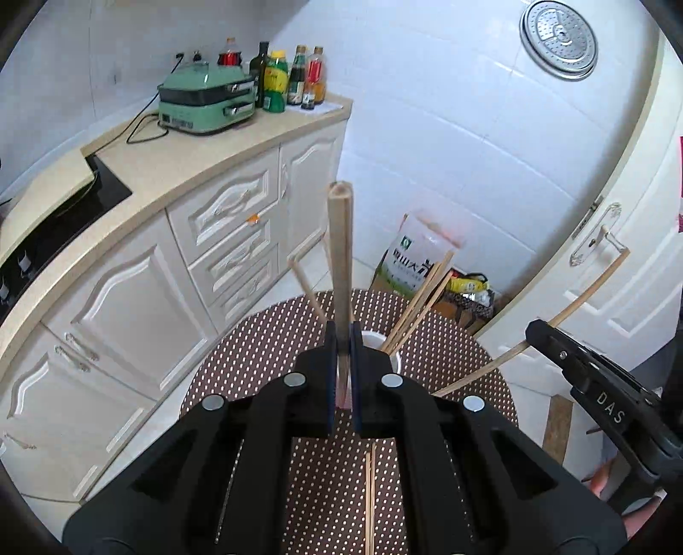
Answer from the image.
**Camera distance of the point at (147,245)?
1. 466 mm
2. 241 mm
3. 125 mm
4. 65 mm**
1. 466 mm

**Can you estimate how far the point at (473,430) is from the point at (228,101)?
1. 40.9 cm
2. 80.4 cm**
2. 80.4 cm

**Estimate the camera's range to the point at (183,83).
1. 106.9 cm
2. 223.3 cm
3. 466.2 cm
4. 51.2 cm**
4. 51.2 cm

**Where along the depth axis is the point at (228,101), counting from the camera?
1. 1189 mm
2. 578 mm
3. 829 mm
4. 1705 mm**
2. 578 mm

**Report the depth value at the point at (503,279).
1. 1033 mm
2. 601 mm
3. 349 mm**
1. 1033 mm

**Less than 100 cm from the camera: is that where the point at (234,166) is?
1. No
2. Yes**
2. Yes

